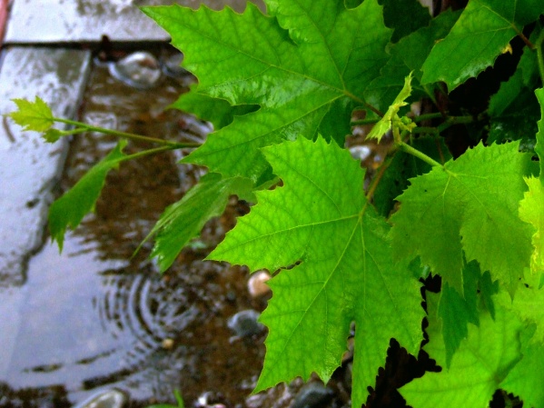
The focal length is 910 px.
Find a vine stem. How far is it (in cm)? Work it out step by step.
Pixel: (128, 135)
Edges: (54, 119), (197, 146)
Size in the image = sqrt((197 - 54)^2 + (146 - 119)^2) = 146 px
Real size: about 9.5 cm
Distance = focal length * real size / size in the image = 910 * 9.5 / 146 = 59.2 cm
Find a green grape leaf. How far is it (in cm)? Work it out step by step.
Pixel: (323, 268)
Edges: (291, 143), (360, 404)
Size in the image = sqrt((360 - 291)^2 + (404 - 143)^2) = 270 px
Real size: about 13.0 cm
Distance = focal length * real size / size in the image = 910 * 13.0 / 270 = 43.8 cm
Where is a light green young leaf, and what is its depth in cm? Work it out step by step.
Pixel: (469, 215)
Edges: (398, 257), (532, 166)
Size in the image = sqrt((532 - 398)^2 + (257 - 166)^2) = 162 px
Real size: about 7.7 cm
Distance = focal length * real size / size in the image = 910 * 7.7 / 162 = 43.3 cm
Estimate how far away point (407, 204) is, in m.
0.431
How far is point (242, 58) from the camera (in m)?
0.453
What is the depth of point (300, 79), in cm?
46.6
